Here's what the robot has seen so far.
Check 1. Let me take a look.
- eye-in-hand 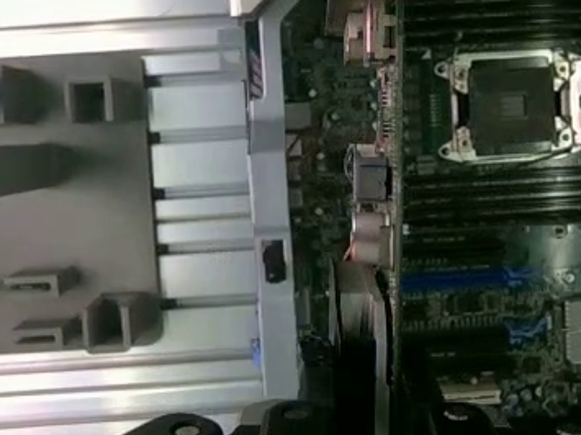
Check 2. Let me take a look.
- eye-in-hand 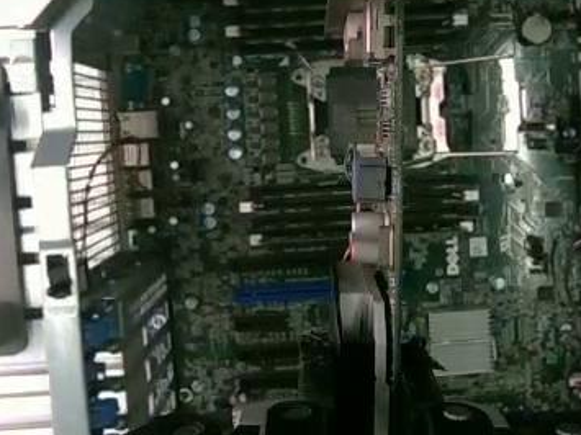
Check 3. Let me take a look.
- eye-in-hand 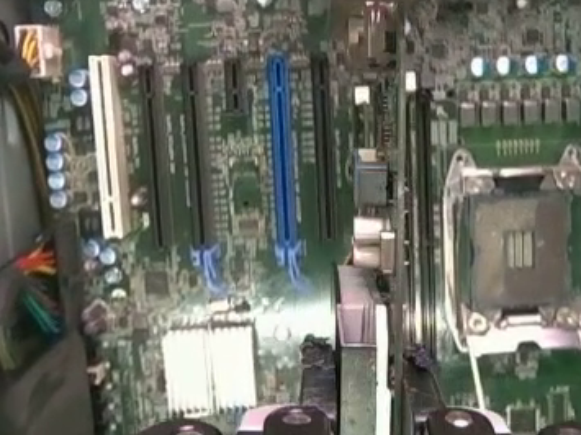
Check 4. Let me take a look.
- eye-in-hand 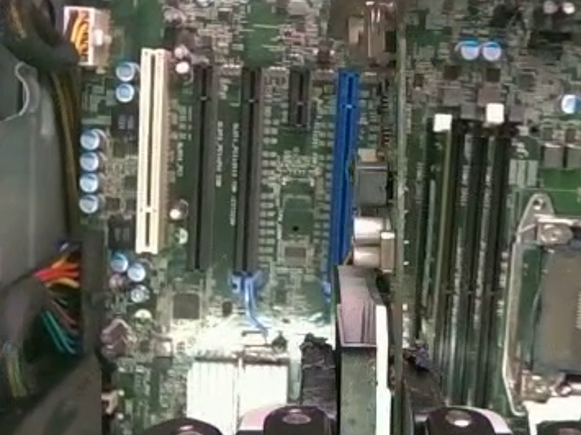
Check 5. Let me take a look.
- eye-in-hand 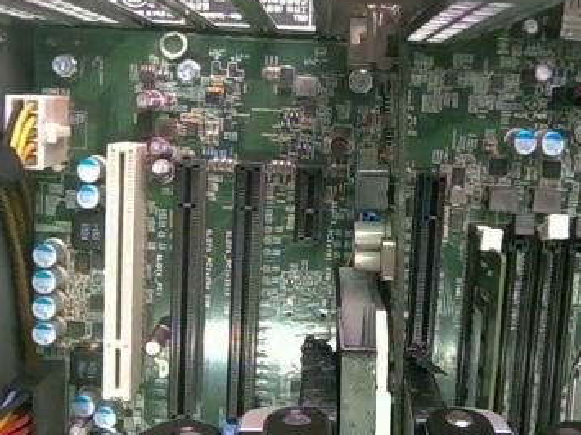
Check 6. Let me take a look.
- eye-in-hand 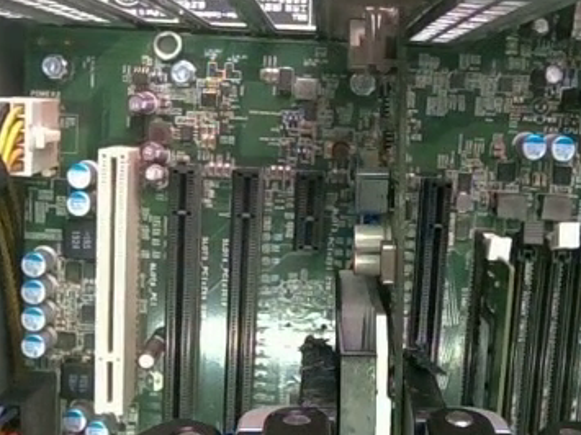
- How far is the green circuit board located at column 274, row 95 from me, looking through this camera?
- 21.0 centimeters
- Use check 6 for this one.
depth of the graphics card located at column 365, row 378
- 14.2 centimeters
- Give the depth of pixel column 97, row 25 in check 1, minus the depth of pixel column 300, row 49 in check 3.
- 14.7 centimeters
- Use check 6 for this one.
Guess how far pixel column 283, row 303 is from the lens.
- 22.1 centimeters
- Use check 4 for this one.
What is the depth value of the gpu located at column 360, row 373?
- 13.4 centimeters
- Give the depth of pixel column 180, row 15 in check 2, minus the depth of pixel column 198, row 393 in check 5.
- 18.9 centimeters
